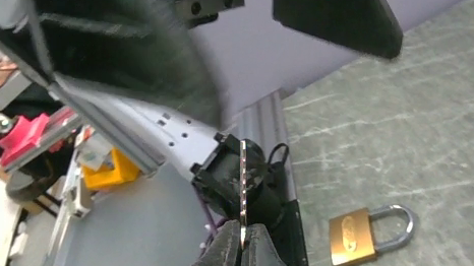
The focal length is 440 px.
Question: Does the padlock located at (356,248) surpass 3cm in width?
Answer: Yes.

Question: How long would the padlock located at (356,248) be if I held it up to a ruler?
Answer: around 10cm

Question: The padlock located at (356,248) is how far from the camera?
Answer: Looks like 50cm.

